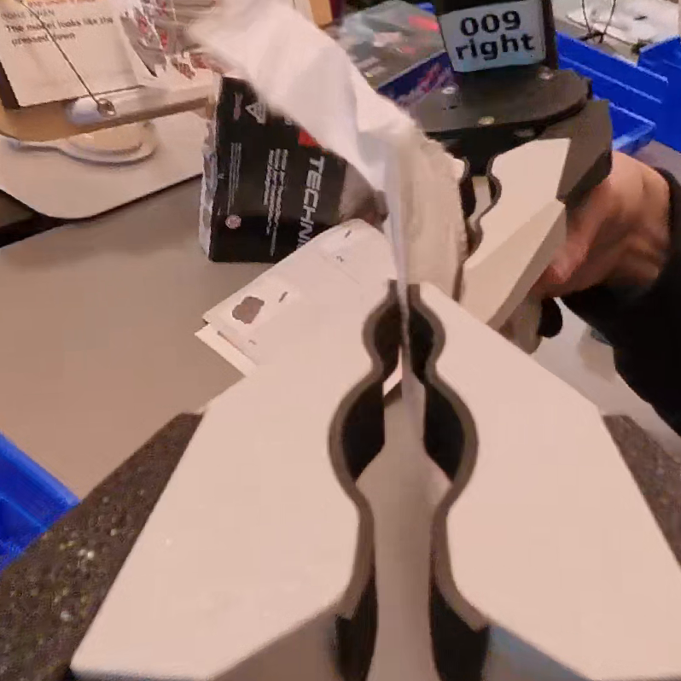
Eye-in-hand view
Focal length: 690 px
how far is the surface at <287, 70> from the surface at <37, 439> in real life
A rough figure will do. Spell it out.
Answer: twelve inches
Depth to the surface at <306, 171>, please. A rough figure will do. Spell it out.
Answer: twenty inches
What's the range from the camera to the surface at <570, 24>? A rough figure will do. Spell it out.
Answer: fifty-four inches
camera to the surface at <670, 28> distance pls
A rough figure will do. Spell it out.
Answer: sixty-one inches
How far back from the lens is the surface at <37, 439>? A rough figure will do. Spell it out.
Answer: fifteen inches
does the camera sit more than 10 inches from the surface at <287, 70>
Yes or no?
Answer: no
What is the distance between the camera and the surface at <226, 456>? A rough figure will do. Spell it out.
Answer: four inches
